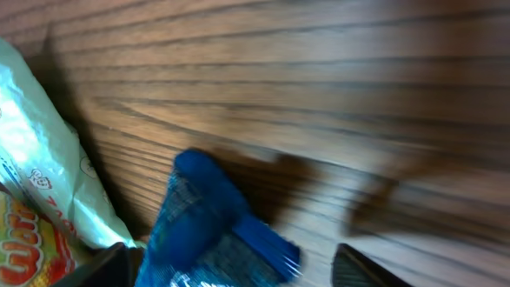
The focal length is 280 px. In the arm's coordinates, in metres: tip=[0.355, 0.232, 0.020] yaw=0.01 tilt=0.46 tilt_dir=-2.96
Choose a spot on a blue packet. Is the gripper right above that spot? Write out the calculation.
Blue packet: at (219, 260)
Spot straight below the gripper: (228, 258)
Error right in the picture ≈ -0.002 m
Error up in the picture ≈ 0.001 m
Picture right, in the arm's axes = (cos(yaw), sin(yaw)) = (cos(0.01), sin(0.01)) = (1.000, 0.010)
Picture up, in the arm's axes = (-sin(yaw), cos(yaw)) = (-0.010, 1.000)
Move = error right × picture right + error up × picture up = -0.002 × (1.000, 0.010) + 0.001 × (-0.010, 1.000) = (-0.002, 0.001) m
New position = tip + move = (0.355, 0.232) + (-0.002, 0.001) = (0.353, 0.233) m
Distance to move = √((-0.002)² + 0.001²) = 0.002 m
Lined up (within 0.02 m)? 0.002 < 0.02, so yes
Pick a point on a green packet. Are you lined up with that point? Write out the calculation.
Green packet: at (12, 130)
Spot straight below the gripper: (228, 258)
Error right in the picture ≈ -0.103 m
Error up in the picture ≈ 0.028 m
Picture right, in the arm's axes = (cos(yaw), sin(yaw)) = (cos(0.01), sin(0.01)) = (1.000, 0.010)
Picture up, in the arm's axes = (-sin(yaw), cos(yaw)) = (-0.010, 1.000)
Move = error right × picture right + error up × picture up = -0.103 × (1.000, 0.010) + 0.028 × (-0.010, 1.000) = (-0.103, 0.027) m
New position = tip + move = (0.355, 0.232) + (-0.103, 0.027) = (0.252, 0.259) m
Distance to move = √((-0.103)² + 0.027²) = 0.106 m
Lined up (within 0.02 m)? 0.106 ≥ 0.02, so no
